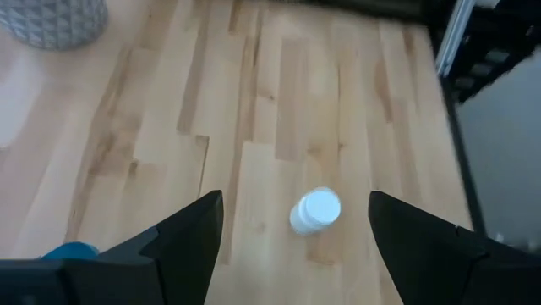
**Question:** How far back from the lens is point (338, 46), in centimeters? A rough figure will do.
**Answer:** 46

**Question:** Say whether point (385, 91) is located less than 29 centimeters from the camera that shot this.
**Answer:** Nope.

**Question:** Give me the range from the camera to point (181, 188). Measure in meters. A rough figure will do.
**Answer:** 0.33

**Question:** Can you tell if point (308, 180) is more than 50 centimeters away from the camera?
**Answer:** Nope.

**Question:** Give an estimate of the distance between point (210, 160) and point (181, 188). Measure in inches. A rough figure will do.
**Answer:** 2

